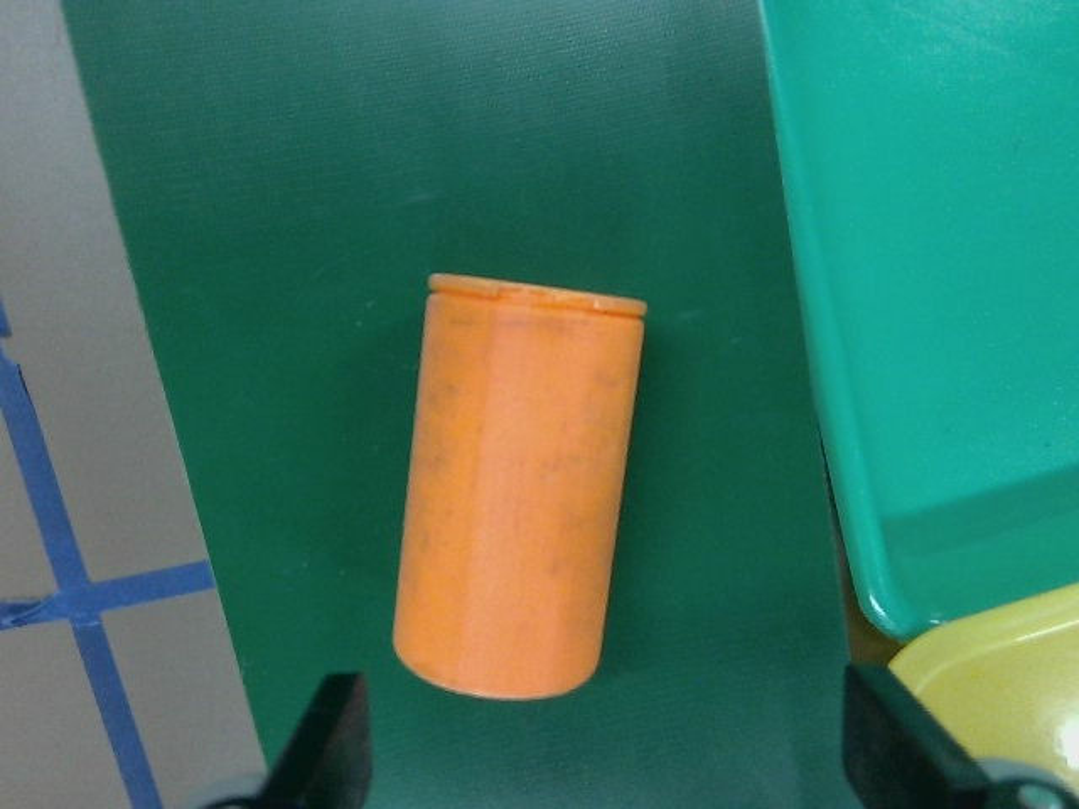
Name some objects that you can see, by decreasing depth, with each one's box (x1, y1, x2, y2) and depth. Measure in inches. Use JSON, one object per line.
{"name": "yellow plastic bowl", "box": [890, 585, 1079, 792], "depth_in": 11.0}
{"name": "green plastic tray", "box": [762, 0, 1079, 637], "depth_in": 9.8}
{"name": "dark green mat", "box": [66, 0, 851, 807], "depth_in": 6.7}
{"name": "orange cylinder", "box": [395, 275, 646, 699], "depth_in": 5.8}

